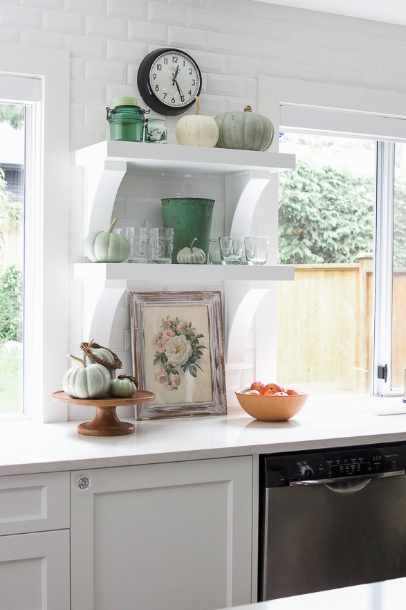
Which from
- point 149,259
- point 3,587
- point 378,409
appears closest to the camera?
point 3,587

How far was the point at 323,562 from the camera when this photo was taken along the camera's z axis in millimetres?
2254

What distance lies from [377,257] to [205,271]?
115 centimetres

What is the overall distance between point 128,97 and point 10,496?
1.32 m

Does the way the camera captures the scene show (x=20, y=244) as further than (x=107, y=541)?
Yes

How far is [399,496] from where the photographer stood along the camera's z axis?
2.40m

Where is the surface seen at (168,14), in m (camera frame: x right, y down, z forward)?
(-0.13, -1.11, 2.66)

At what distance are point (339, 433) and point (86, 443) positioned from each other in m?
0.86

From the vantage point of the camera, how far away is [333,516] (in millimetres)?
2269

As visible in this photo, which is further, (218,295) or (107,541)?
(218,295)

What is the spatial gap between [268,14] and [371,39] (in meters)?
0.51

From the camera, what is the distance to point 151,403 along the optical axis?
8.63 feet

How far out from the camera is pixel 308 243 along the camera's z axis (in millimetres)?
3077

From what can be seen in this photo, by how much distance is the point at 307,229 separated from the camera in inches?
121

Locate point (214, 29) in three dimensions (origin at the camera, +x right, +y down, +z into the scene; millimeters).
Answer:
(44, -1087, 2736)

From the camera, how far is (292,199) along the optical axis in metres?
3.05

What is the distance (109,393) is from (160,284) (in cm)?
57

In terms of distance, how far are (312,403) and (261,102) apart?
1.29m

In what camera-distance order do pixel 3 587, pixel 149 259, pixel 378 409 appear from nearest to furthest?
pixel 3 587
pixel 149 259
pixel 378 409

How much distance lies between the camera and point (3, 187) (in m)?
2.56

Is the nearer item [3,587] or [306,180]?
[3,587]

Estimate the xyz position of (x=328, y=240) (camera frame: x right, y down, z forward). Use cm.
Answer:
(57, -29, 313)

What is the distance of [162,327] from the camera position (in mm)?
2679
